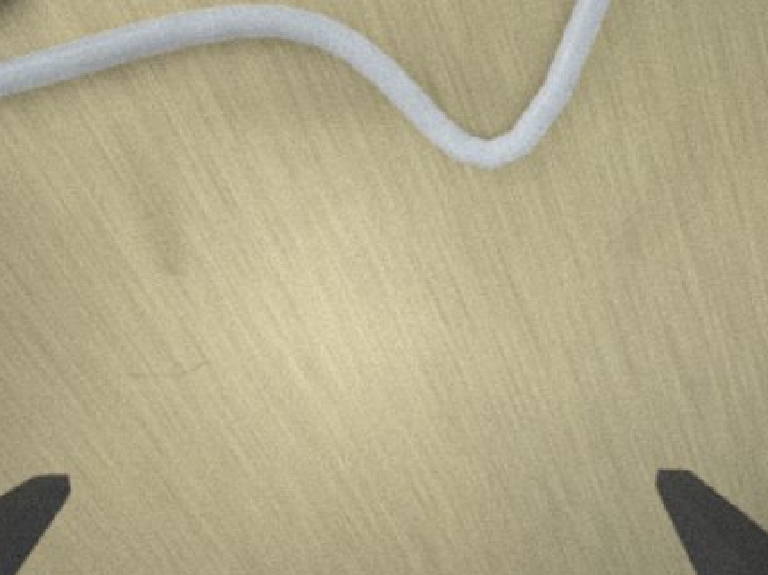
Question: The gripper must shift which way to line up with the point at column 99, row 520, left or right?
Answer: left

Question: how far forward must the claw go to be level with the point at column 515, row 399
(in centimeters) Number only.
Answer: 6.0

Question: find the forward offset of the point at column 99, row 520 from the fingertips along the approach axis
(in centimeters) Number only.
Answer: 5.5

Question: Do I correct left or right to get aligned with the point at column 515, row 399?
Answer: right

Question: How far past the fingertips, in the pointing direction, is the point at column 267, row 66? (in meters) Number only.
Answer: 0.055

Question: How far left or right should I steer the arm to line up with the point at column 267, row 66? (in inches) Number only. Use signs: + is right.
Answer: -1.0

